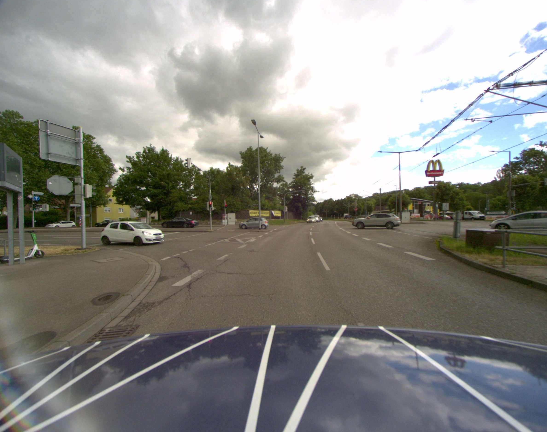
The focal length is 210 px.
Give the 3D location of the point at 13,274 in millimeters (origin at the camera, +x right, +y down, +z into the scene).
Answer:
(-8296, 1879, 6677)

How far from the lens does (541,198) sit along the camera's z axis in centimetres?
4103

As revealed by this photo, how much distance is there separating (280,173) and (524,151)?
173ft

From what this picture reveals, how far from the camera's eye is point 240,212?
36.3m

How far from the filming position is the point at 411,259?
7.71 m

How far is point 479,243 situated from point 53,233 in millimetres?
32796

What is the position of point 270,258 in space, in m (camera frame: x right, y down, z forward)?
(-0.11, 1.76, 8.62)

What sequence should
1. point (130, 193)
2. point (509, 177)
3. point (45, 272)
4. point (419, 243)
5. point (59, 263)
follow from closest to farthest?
point (45, 272), point (59, 263), point (419, 243), point (130, 193), point (509, 177)

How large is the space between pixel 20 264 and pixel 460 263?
15.6 meters

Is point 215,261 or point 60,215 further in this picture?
point 60,215

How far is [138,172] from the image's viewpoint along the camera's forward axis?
124 feet

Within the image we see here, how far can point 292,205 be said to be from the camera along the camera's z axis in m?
51.1

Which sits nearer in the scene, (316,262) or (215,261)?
(316,262)

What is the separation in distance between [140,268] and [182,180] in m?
33.8

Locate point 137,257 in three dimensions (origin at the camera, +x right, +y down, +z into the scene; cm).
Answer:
(-615, 189, 943)

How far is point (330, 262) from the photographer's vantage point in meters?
7.77

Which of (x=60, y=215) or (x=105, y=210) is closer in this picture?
(x=60, y=215)

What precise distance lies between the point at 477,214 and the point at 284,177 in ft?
136

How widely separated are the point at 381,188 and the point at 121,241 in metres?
47.2

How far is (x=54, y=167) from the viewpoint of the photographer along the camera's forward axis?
1572 inches

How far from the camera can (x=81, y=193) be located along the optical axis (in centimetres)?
1036

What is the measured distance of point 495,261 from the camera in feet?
21.0

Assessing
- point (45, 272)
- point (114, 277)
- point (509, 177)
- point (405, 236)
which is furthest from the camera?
point (509, 177)
